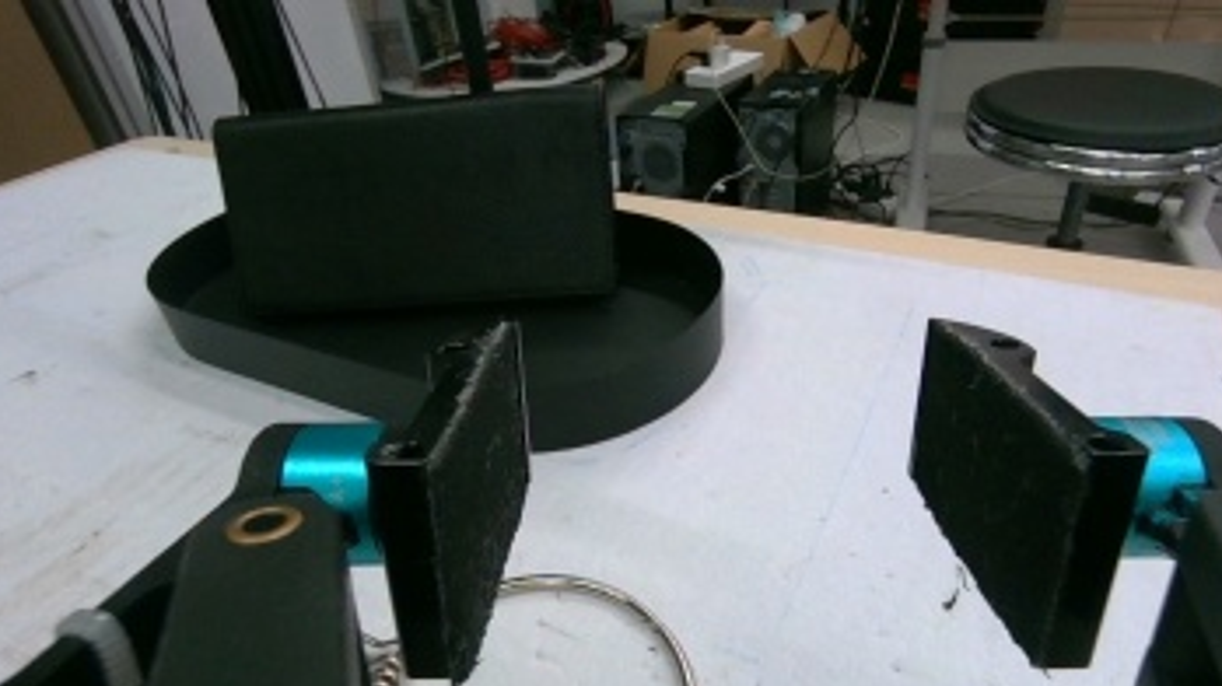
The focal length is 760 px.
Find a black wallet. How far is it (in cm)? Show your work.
Pixel: (432, 201)
Edges: (229, 223), (609, 187)
Size in the image = √((609 − 229)² + (223 − 187)²) = 382 px
Actual size ≈ 18.5 cm
Distance = focal length × actual size / size in the image = 760 × 18.5 / 382 = 36.8 cm
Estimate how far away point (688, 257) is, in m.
0.359
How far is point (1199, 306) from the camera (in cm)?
33.8
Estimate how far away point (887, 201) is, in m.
1.971
